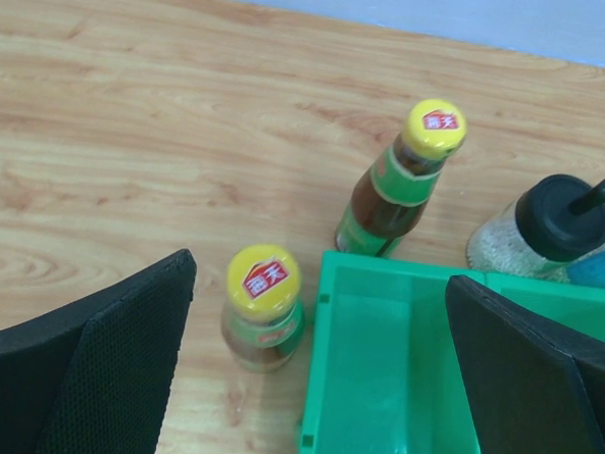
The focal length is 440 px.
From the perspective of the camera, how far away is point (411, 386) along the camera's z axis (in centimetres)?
35.6

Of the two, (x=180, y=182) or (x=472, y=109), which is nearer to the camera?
(x=180, y=182)

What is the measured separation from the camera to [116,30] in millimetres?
468

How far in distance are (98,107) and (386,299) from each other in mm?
327

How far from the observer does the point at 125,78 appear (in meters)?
0.447

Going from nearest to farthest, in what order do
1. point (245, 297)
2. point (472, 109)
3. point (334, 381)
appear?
point (245, 297) < point (334, 381) < point (472, 109)

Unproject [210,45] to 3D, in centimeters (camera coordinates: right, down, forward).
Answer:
(-9.8, -19.4, 47.2)

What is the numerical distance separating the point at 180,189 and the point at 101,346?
333 mm

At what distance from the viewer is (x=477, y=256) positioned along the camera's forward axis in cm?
38.5

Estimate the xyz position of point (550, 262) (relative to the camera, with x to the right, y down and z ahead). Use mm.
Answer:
(184, 26, 317)

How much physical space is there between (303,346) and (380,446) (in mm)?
96

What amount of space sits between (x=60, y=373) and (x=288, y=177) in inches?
14.03

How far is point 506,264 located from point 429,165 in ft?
0.522

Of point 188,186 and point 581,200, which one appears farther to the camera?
point 188,186

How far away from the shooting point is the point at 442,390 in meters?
0.330

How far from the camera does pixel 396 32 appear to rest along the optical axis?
19.81 inches

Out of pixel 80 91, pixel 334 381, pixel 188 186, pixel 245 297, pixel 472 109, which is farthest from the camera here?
pixel 472 109

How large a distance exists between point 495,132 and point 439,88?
0.078 metres

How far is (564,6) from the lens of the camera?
451mm

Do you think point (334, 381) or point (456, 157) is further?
point (456, 157)

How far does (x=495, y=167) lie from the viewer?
1.461 ft

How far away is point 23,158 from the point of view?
1.330ft

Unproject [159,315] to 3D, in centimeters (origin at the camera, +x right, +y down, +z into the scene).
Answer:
(-3.8, 2.4, 12.0)
